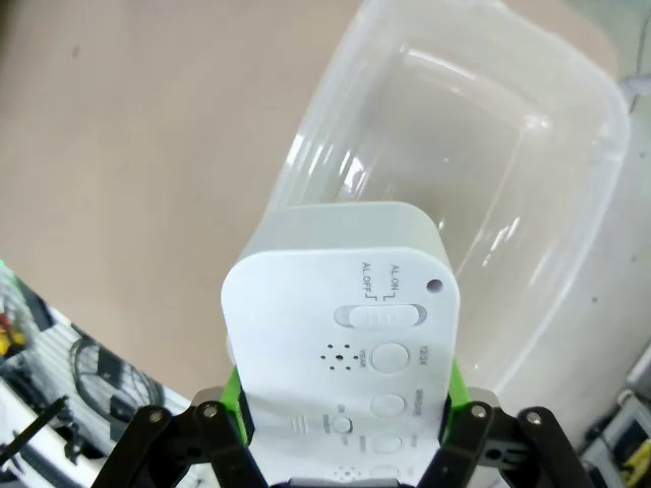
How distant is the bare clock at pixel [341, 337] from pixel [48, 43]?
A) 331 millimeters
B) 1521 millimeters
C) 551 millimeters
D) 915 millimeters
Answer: C
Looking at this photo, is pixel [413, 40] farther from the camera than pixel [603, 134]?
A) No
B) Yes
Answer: B
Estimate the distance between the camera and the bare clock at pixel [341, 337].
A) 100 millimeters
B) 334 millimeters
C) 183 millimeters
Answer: A
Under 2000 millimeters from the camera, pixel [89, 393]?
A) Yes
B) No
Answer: A
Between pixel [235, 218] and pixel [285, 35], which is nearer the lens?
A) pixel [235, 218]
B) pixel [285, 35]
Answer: B
